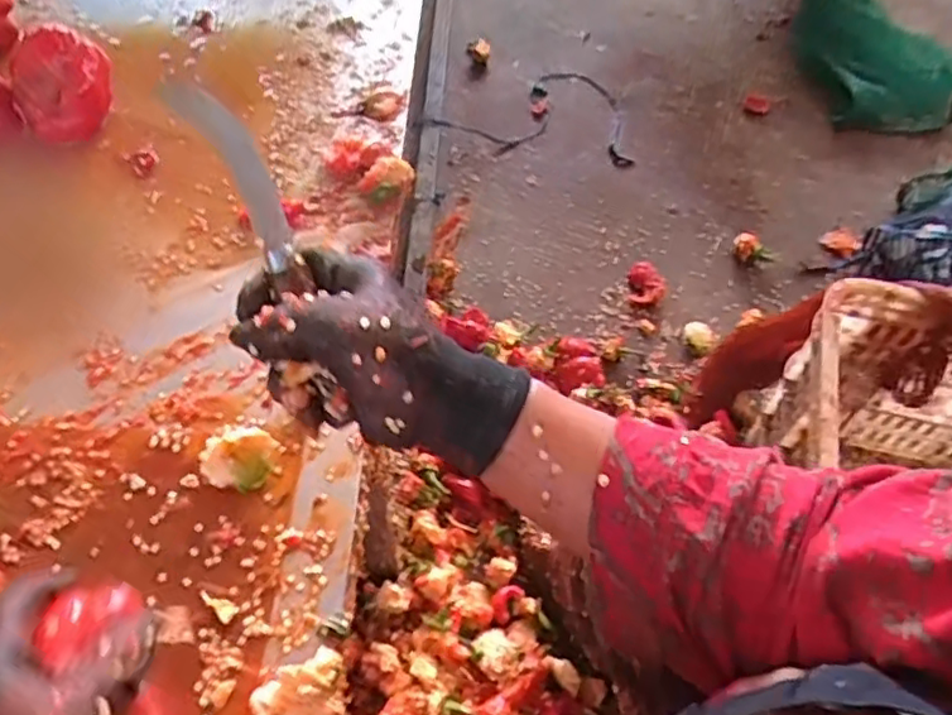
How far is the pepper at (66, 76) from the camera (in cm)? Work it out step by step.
Edge pixels: (57, 23), (57, 143)
True size ≈ 10.2 cm
Size in pixels = 143 - 23 = 120 px
Focal length ≈ 740 px
Depth = focal length × true size / size in pixels = 740 × 10.2 / 120 = 62.9 cm
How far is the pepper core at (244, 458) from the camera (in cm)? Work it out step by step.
Edge pixels: (198, 454), (281, 453)
True size ≈ 5.3 cm
Size in pixels = √((281 - 198)² + (454 - 453)²) = 83 px
Depth = focal length × true size / size in pixels = 740 × 5.3 / 83 = 47.3 cm
